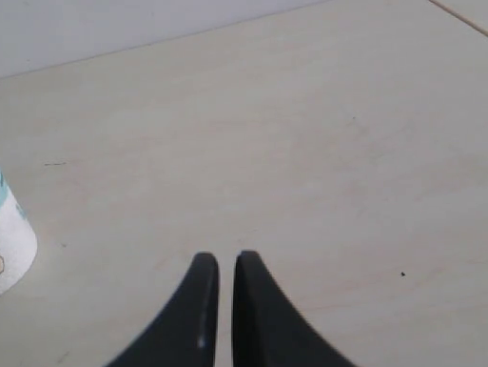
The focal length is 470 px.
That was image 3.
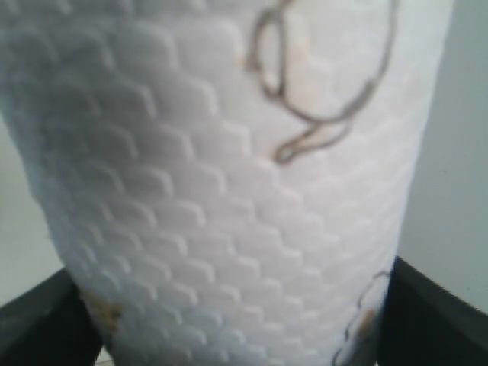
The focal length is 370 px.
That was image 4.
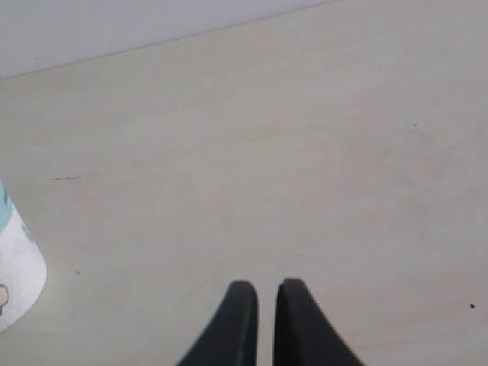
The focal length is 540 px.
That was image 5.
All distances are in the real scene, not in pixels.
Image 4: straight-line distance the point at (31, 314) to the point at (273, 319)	4.3 centimeters.
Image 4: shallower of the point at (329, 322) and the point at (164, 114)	The point at (164, 114).
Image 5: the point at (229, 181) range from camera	43.2 centimeters.
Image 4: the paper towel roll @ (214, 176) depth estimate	5.2 centimeters.
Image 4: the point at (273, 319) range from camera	6.6 centimeters.
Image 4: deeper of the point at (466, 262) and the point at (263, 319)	The point at (466, 262).
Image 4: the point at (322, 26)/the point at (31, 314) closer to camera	The point at (322, 26).
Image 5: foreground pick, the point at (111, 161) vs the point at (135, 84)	The point at (111, 161).
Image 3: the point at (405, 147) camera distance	40.2 centimeters.
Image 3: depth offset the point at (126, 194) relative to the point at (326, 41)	-16.6 centimeters.
